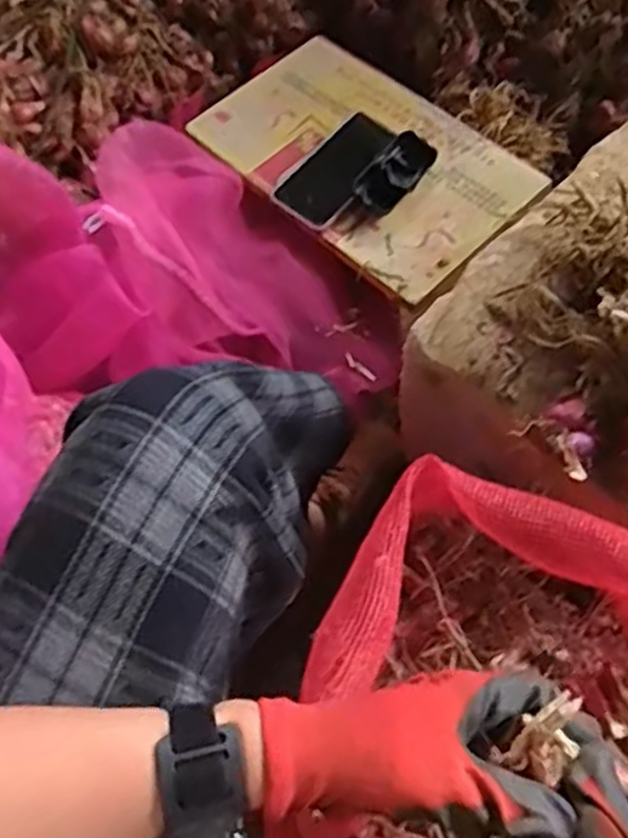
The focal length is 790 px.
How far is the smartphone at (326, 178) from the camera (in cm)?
88.7
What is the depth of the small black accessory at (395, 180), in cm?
87.6
